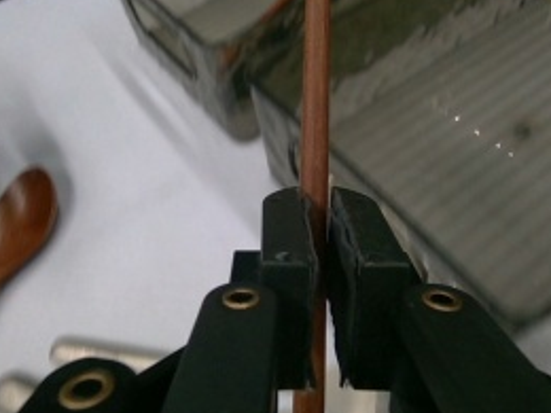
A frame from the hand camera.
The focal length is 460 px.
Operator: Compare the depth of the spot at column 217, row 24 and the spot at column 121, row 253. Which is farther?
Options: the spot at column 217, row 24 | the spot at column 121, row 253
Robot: the spot at column 217, row 24
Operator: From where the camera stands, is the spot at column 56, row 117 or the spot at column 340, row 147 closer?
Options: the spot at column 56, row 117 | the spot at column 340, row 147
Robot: the spot at column 340, row 147
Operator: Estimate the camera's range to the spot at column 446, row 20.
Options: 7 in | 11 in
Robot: 11 in
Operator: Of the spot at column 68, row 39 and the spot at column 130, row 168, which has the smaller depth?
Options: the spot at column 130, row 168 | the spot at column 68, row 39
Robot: the spot at column 130, row 168
